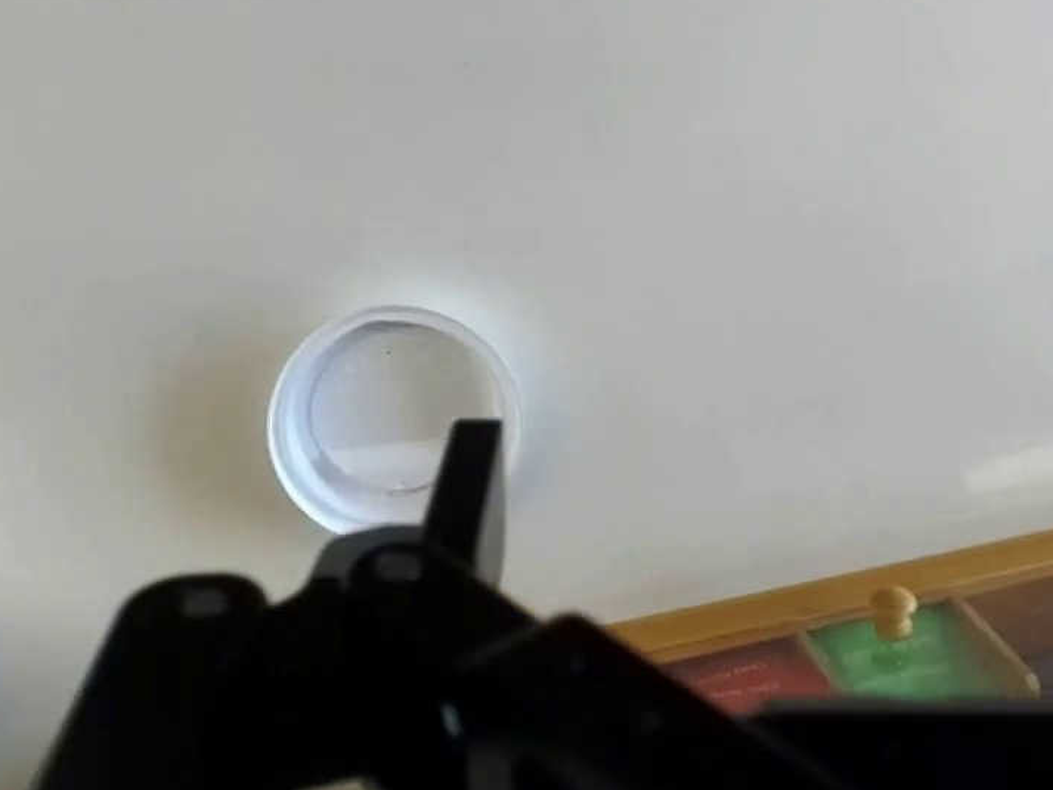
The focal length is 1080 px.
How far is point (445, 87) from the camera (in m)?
0.38
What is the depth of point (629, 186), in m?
0.40
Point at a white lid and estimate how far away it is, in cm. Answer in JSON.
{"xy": [395, 372], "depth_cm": 40.7}
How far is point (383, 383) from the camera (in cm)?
40.8
